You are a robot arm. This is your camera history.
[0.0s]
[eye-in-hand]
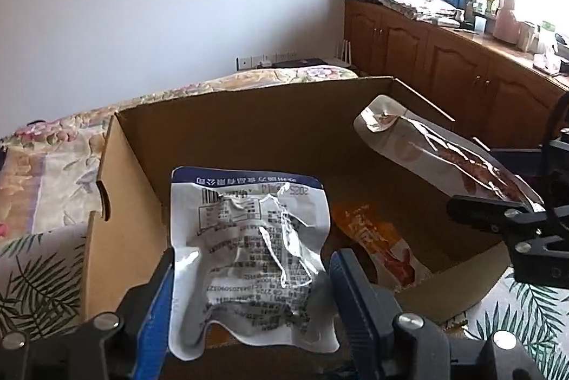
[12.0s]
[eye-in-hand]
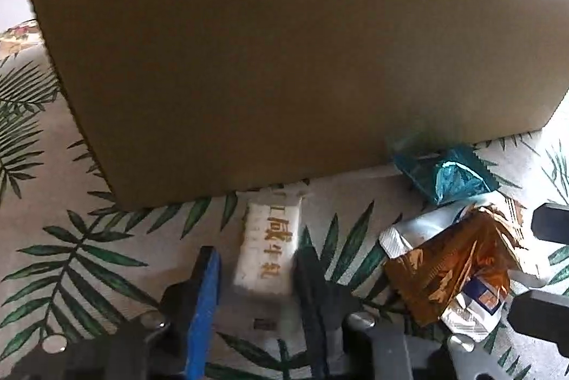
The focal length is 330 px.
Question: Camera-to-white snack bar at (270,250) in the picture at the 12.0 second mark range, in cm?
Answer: about 11.7 cm

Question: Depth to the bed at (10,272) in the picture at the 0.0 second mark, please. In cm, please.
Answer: about 27.7 cm

